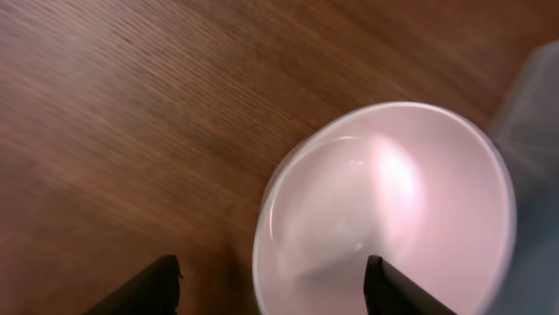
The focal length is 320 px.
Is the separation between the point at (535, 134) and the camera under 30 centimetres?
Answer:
yes
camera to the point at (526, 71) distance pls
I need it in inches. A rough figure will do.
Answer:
8 inches
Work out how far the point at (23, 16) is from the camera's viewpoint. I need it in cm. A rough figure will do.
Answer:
13 centimetres
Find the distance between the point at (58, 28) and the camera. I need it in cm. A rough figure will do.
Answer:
13 centimetres
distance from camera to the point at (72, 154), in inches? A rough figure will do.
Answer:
5 inches
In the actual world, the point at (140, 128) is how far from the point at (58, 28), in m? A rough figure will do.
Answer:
0.05 metres
